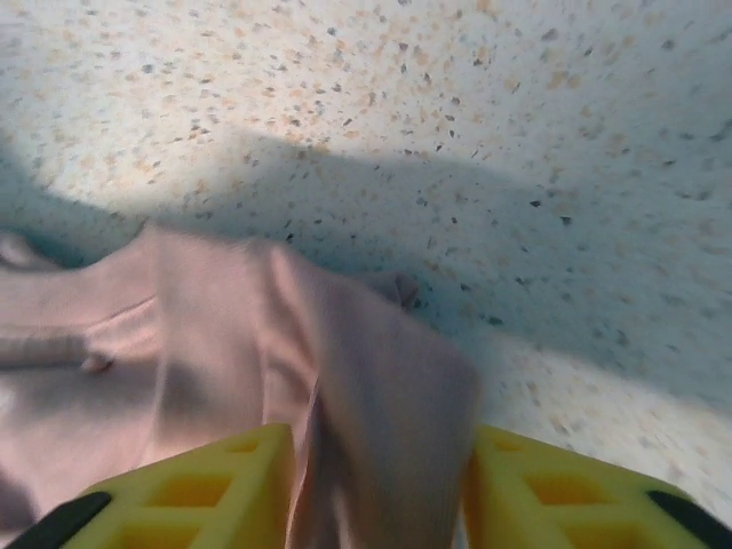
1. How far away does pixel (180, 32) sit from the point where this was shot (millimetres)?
Approximately 142 mm.
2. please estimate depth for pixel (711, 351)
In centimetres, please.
That's 10.3 cm.
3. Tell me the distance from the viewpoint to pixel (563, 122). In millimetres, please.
Looks like 108 mm.
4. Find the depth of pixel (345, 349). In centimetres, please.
It's 9.3 cm away.
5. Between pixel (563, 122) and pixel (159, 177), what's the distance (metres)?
approx 0.126 m
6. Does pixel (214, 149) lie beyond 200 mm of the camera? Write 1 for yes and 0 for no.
0
